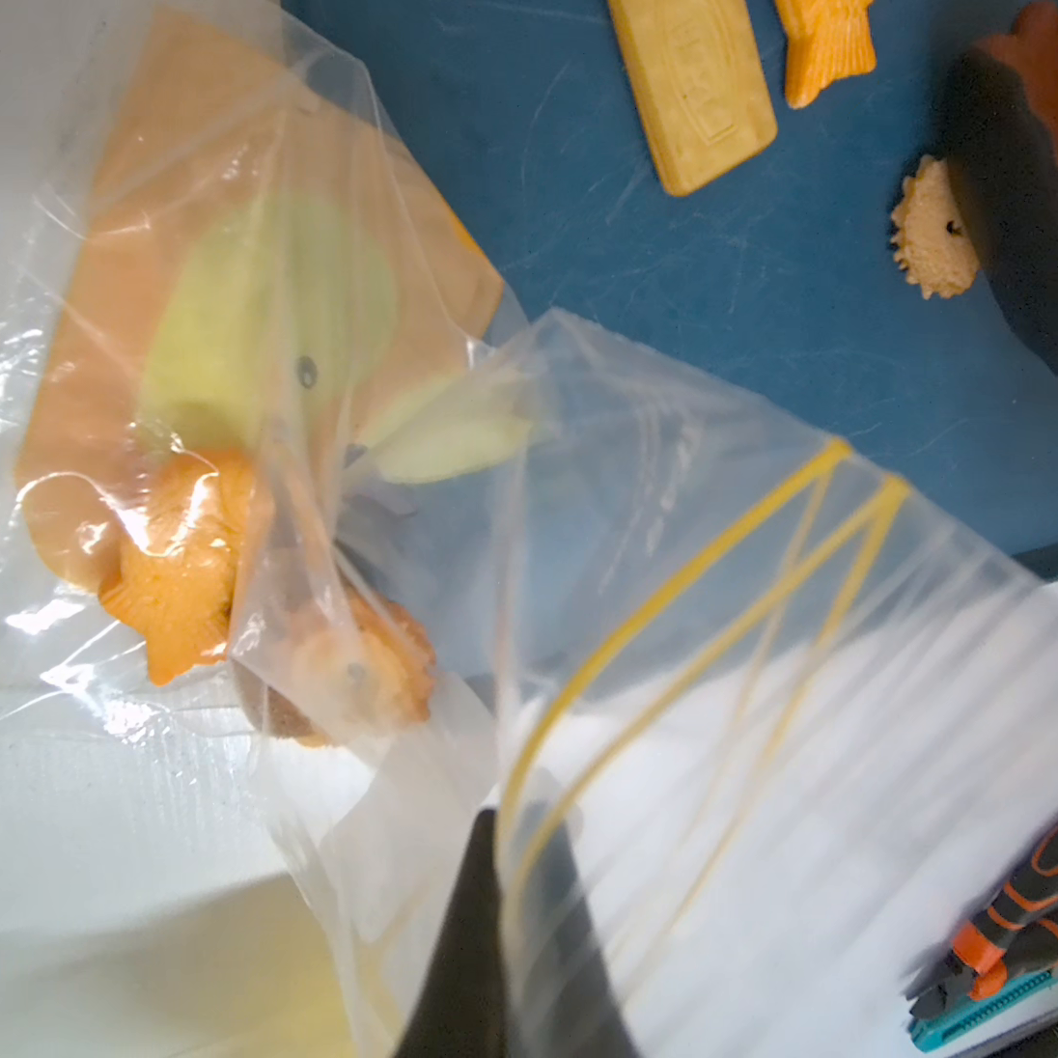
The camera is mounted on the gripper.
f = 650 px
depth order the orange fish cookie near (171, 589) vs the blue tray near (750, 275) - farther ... blue tray
